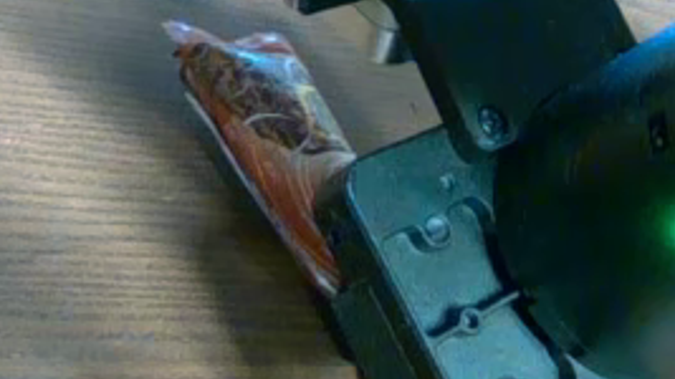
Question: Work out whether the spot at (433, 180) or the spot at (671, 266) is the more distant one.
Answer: spot at (433, 180)

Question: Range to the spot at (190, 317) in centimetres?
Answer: 22.3

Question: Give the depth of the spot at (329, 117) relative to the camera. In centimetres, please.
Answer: 23.5

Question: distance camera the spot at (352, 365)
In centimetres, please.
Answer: 24.0

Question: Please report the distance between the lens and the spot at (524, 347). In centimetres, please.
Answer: 16.2

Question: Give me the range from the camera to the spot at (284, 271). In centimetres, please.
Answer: 24.7

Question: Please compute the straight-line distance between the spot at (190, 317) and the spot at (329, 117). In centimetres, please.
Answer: 6.8

